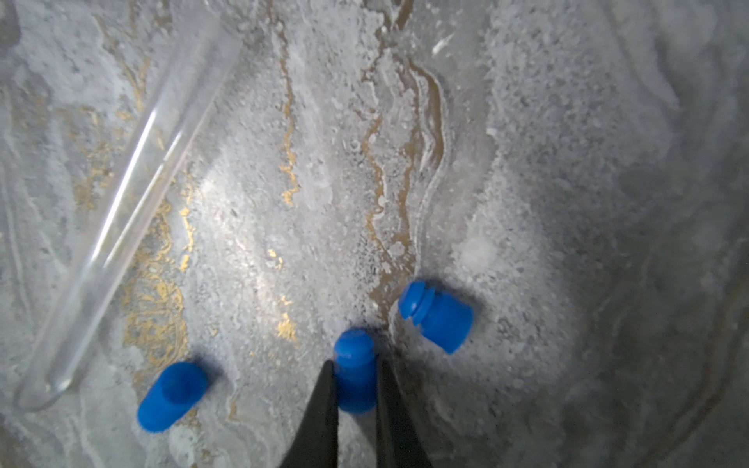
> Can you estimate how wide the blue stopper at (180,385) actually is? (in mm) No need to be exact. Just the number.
14
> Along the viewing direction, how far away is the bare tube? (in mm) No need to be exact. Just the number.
88
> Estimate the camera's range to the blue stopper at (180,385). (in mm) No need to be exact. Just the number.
92
